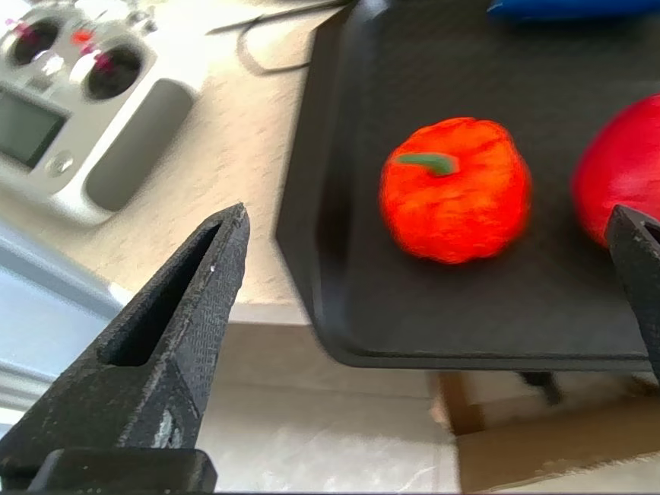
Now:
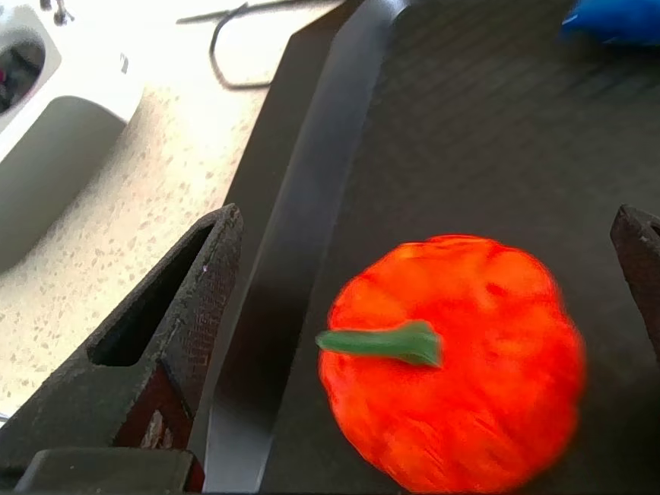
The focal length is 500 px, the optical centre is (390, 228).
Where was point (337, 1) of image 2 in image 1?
[333, 9]
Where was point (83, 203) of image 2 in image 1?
[166, 161]
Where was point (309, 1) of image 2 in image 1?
[310, 10]
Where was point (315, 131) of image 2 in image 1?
[344, 87]
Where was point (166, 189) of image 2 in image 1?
[231, 143]
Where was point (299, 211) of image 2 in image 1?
[342, 135]
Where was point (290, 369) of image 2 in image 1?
[349, 232]
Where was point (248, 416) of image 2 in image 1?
[330, 254]
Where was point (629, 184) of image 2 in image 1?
[541, 100]
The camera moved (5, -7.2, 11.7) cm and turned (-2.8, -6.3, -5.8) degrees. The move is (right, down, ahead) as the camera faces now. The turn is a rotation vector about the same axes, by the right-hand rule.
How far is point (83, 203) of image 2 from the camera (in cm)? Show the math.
In image 1: (166, 161)
Lens distortion: small
Corrected for the turn = (166, 161) rotated by (2.8, 6.3, 5.8) degrees = (236, 120)
Disparity in x = 236 - 83 = 153 px
Pixels from centre = 236 - 390 = -154 px
Depth = (focal length * move right - pixels from centre * move ahead) / disparity = (500 * 5 - (-154) * 11.7) / 153 = (2500 - (-1801.8)) / 153 = 4301.8 / 153 = 28.1 cm
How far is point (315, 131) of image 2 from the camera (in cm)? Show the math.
In image 1: (344, 87)
Lens distortion: small
Corrected for the turn = (344, 87) rotated by (2.8, 6.3, 5.8) degrees = (415, 59)
Disparity in x = 415 - 315 = 100 px
Pixels from centre = 415 - 390 = 25 px
Depth = (focal length * move right - pixels from centre * move ahead) / disparity = (500 * 5 - 25 * 11.7) / 100 = (2500 - 292.5) / 100 = 2207.5 / 100 = 22.1 cm
